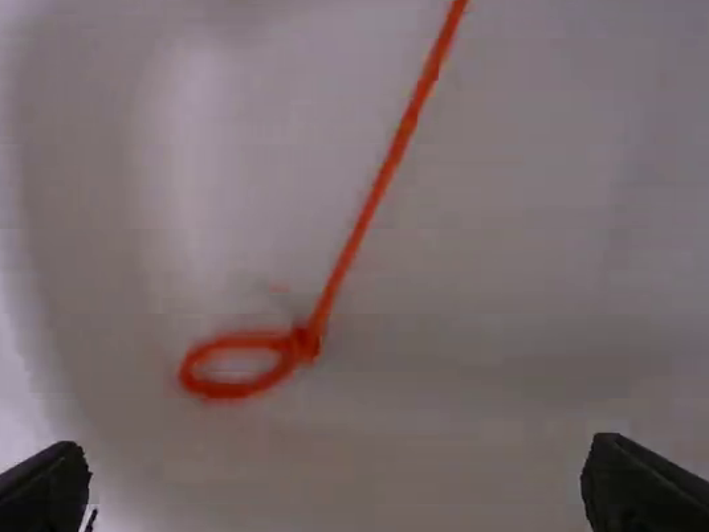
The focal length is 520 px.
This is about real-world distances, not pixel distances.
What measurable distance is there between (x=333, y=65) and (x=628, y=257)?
85 mm

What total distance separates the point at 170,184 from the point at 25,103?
41 mm

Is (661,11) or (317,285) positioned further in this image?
(317,285)

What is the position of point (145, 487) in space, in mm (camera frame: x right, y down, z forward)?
(-52, 55, 125)

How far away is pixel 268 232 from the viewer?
0.141 metres

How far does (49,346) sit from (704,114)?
0.157 m

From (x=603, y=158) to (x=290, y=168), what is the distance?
76 mm

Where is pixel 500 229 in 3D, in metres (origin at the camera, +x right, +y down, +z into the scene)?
(0.036, -0.009, 0.130)

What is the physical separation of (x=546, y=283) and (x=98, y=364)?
0.115 meters

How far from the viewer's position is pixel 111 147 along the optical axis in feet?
0.429

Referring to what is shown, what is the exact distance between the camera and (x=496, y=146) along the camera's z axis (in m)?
0.126

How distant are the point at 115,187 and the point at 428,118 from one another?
0.082 meters

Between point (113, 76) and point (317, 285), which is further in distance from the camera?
point (317, 285)

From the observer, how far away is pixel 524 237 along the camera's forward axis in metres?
0.130

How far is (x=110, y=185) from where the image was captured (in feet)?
0.434

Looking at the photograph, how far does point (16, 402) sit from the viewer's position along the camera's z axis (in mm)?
176

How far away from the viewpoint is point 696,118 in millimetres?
117

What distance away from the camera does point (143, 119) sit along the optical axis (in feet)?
0.442

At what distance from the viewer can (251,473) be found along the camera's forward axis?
0.448 feet

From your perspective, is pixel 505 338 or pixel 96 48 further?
pixel 505 338

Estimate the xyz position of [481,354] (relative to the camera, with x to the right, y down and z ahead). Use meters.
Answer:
(0.034, 0.023, 0.139)
